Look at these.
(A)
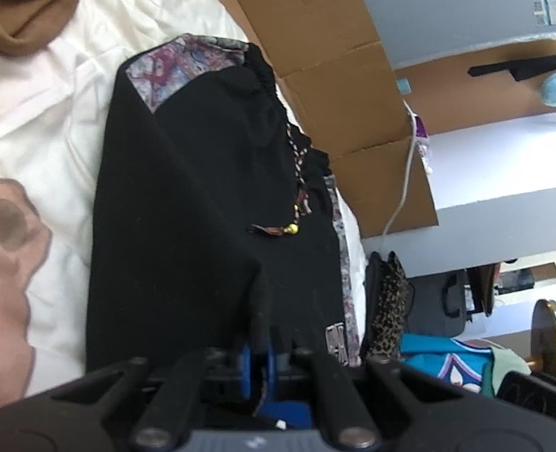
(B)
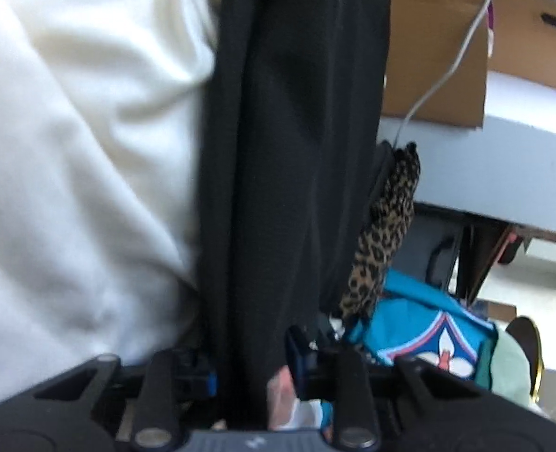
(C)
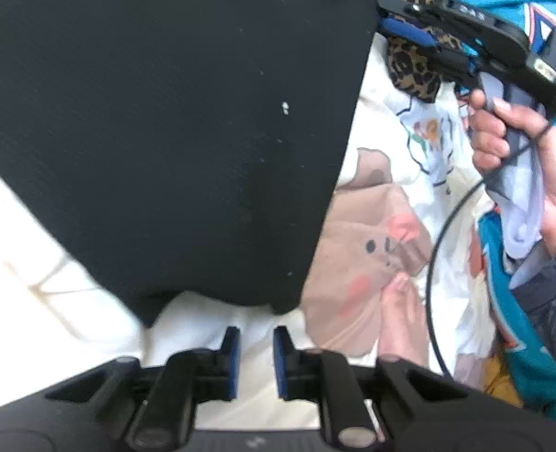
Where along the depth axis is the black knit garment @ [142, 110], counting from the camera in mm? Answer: 137 mm.
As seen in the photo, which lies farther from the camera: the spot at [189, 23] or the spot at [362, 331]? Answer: The spot at [362, 331].
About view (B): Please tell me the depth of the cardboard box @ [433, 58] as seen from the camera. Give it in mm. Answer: 457 mm.
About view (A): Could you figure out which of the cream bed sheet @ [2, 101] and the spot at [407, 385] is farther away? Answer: The cream bed sheet @ [2, 101].
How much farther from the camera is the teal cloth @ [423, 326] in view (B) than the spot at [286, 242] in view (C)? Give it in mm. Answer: 326 mm.
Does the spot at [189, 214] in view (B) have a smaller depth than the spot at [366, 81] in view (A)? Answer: Yes.
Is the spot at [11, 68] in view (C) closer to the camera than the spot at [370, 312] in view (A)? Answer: Yes.
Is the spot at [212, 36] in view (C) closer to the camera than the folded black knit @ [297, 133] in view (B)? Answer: No.
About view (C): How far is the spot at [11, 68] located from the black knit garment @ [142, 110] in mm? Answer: 63 mm.
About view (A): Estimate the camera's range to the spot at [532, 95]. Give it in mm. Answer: 677 mm.
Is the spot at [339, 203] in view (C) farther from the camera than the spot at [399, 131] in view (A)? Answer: No.
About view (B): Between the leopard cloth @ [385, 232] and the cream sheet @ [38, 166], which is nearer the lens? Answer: The cream sheet.
